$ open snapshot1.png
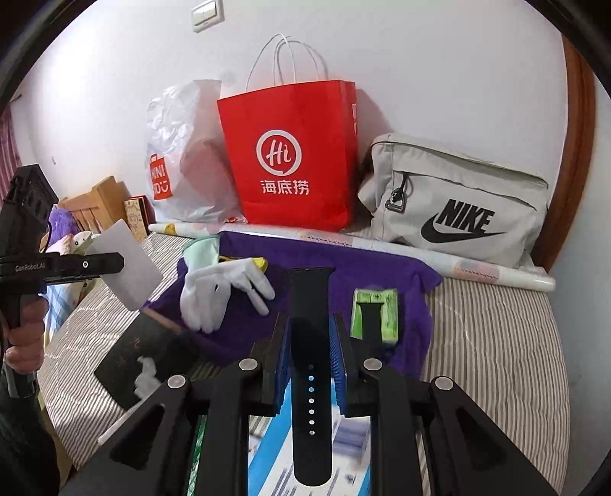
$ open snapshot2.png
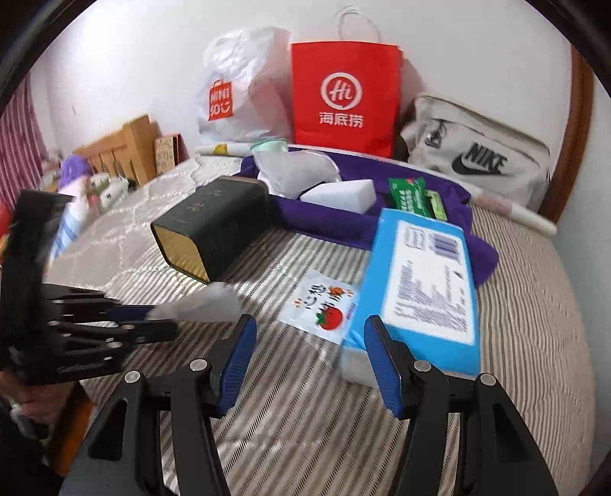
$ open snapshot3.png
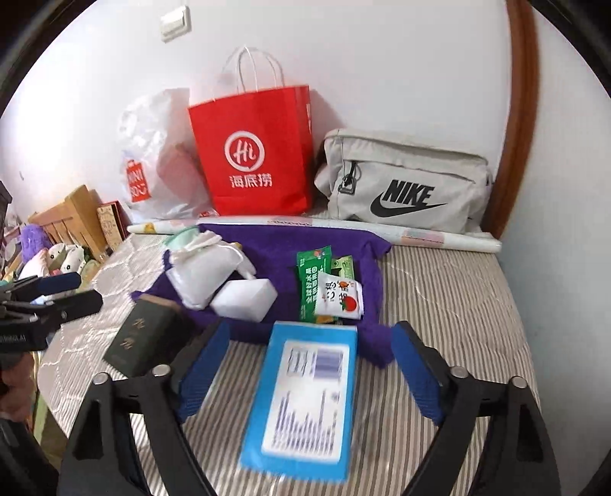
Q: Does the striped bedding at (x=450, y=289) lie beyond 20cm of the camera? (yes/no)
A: yes
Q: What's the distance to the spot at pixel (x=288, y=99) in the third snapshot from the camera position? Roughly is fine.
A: around 34cm
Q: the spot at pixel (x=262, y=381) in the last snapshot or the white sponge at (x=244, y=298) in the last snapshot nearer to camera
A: the spot at pixel (x=262, y=381) in the last snapshot
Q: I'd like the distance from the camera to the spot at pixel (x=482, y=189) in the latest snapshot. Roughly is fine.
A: around 36cm
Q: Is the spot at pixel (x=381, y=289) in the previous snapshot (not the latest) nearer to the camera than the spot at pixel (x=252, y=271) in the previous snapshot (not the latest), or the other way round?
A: the spot at pixel (x=381, y=289) in the previous snapshot (not the latest)
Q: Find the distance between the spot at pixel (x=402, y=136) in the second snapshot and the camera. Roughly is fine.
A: around 42cm
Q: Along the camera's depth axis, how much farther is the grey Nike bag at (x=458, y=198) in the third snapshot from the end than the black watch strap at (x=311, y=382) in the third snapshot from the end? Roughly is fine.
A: around 18cm
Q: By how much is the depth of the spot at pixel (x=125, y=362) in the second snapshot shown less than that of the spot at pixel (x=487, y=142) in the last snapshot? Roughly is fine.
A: 24cm
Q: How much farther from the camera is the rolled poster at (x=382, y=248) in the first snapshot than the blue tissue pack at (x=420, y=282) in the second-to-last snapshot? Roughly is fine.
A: 19cm
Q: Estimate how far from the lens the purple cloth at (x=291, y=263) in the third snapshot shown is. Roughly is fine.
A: around 39cm
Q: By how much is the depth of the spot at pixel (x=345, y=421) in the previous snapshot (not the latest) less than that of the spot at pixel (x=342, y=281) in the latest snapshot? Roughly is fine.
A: 18cm
